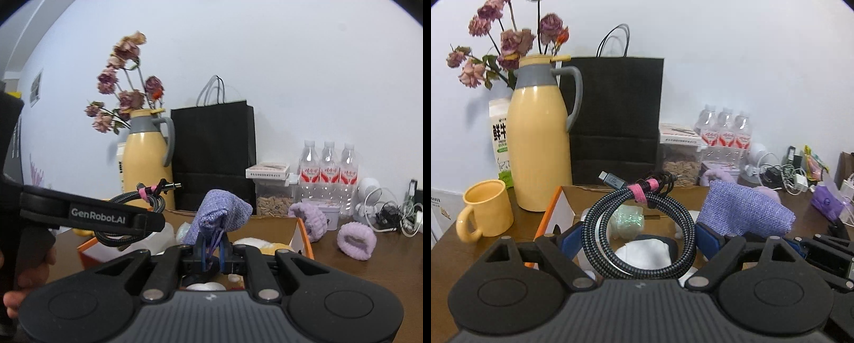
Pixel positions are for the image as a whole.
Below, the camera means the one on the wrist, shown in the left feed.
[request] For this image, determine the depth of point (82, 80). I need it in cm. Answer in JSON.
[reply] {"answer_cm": 83}
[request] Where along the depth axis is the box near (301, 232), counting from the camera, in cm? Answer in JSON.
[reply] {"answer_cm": 30}
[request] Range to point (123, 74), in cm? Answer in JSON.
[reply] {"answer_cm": 71}
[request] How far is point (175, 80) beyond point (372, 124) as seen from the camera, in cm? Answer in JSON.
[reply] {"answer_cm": 21}
